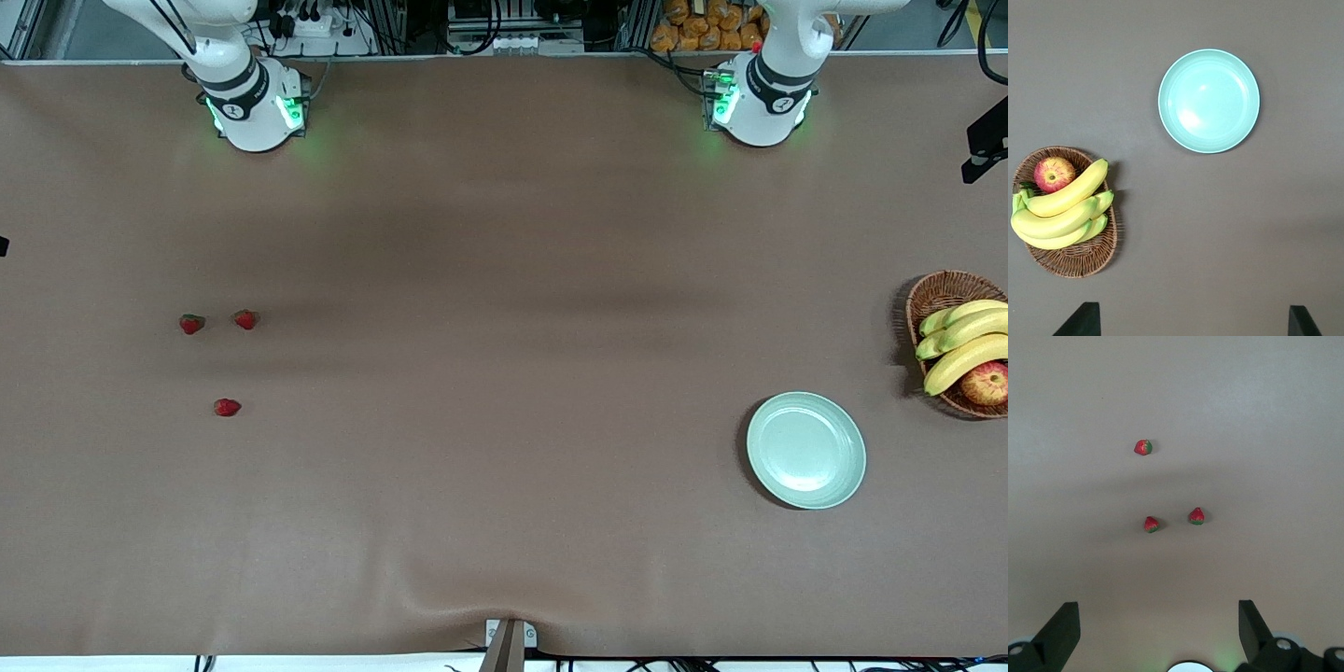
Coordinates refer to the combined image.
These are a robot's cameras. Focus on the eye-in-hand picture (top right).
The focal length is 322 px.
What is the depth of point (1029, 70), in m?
0.652
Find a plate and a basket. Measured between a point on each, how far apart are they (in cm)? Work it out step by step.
Plate: at (1210, 101), depth ≈ 64.7 cm
Basket: at (1072, 257), depth ≈ 70.2 cm
Difference in the image plane ≈ 44.5 cm
Depth difference = 70.2 - 64.7 = 5.5 cm
Total distance = √(difference in the image plane² + depth difference²) = √(44.5² + 5.5²) = 44.8 cm
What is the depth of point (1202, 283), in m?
0.711
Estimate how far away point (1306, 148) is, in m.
0.658
